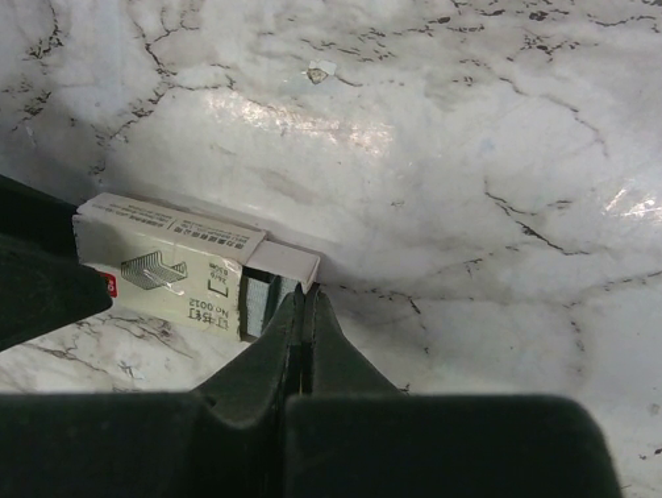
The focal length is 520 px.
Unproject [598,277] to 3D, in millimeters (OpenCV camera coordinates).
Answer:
(66, 7, 127)

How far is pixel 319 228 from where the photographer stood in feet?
0.480

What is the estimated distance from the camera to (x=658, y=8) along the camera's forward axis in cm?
9.9

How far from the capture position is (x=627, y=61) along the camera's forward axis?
0.345 feet

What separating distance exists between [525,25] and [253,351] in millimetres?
88

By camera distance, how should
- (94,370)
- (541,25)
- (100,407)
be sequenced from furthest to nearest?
(94,370), (541,25), (100,407)

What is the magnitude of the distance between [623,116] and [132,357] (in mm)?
179

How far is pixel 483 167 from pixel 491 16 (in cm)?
3.4

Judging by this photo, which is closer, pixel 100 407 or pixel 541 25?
pixel 100 407

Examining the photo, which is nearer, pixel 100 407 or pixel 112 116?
pixel 100 407

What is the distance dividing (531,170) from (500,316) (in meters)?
0.042

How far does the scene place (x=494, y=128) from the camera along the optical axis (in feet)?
0.391

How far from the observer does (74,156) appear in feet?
0.533

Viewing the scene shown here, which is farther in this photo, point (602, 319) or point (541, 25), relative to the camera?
point (602, 319)

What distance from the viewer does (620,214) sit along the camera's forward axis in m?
0.119

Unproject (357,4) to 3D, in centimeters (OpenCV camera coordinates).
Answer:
(0.6, -5.6, 11.6)

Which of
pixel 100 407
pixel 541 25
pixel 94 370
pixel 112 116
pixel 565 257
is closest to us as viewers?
pixel 100 407

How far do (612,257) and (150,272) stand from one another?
4.88 inches

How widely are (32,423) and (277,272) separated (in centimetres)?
10.7

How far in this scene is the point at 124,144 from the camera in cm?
15.5

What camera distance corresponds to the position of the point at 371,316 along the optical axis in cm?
15.4

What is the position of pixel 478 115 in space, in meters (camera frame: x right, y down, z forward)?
(0.034, -0.031, 0.119)

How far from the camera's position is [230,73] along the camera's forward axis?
0.133 metres
